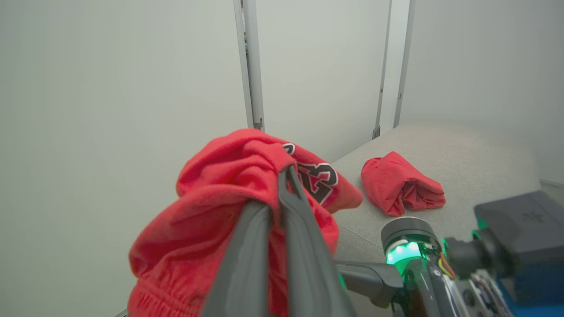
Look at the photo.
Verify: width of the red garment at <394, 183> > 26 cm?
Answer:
No.
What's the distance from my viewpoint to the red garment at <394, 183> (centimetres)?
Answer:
45.6
